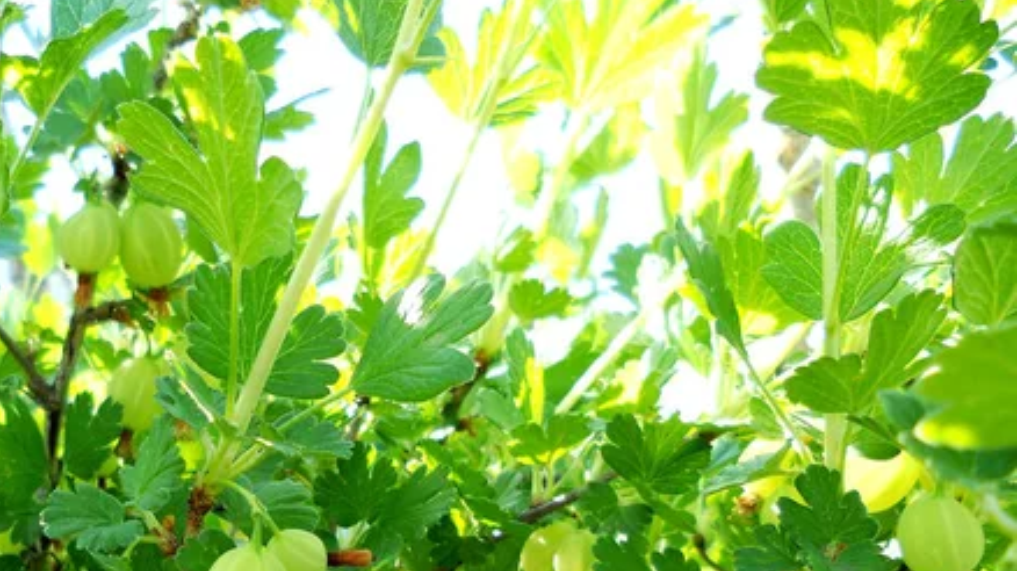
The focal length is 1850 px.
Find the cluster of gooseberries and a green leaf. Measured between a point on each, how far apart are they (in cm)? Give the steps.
Cluster of gooseberries: at (124, 242), depth: about 38.7 cm
Green leaf: at (217, 158), depth: about 30.3 cm
Offset in the image plane: about 2.4 cm
Depth offset = 38.7 - 30.3 = 8.4 cm
Straight-line distance = sqrt(offset in the image plane^2 + depth offset^2) = sqrt(2.4^2 + 8.4^2) = 8.7 cm
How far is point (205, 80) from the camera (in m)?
0.30
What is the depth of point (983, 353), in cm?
21.2
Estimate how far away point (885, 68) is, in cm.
30.5
